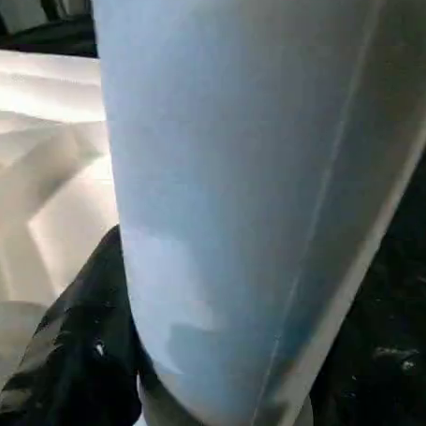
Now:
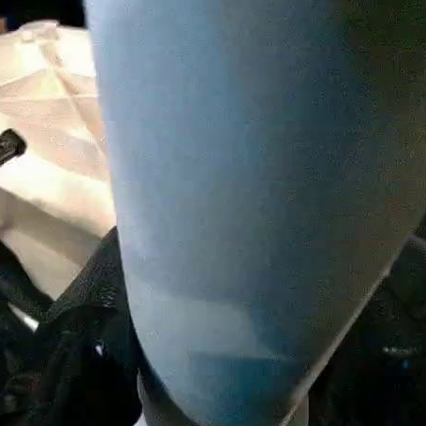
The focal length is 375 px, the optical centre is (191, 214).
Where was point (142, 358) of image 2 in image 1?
on the gripper
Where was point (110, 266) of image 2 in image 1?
on the gripper
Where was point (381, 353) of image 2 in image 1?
on the gripper
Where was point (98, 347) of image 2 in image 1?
on the gripper
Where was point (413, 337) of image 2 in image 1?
on the gripper
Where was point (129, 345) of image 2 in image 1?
on the gripper
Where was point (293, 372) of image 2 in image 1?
on the gripper
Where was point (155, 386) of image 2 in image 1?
on the gripper
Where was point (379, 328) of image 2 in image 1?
on the gripper
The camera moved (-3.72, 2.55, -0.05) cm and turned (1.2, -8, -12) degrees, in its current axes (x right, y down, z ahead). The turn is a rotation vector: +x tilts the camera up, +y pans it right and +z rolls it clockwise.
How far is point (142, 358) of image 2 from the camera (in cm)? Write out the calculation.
Same point in image 1: it moves with the camera, so can't triangulate
Depth ≈ 7.7 cm
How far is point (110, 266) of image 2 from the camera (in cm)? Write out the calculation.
Same point in image 1: it moves with the camera, so can't triangulate
Depth ≈ 8.1 cm
